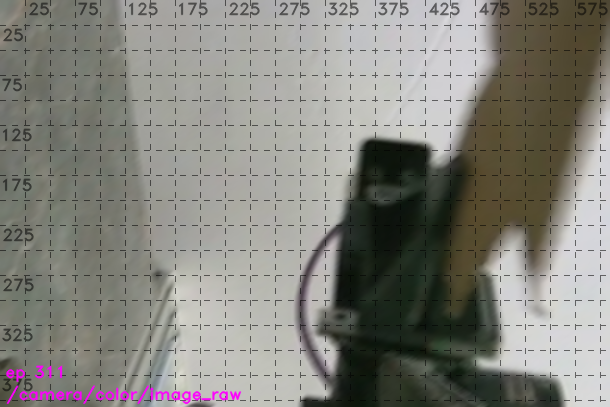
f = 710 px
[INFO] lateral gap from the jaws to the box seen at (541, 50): 87 mm to the right.
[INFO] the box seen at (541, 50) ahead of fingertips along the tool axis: 79 mm.
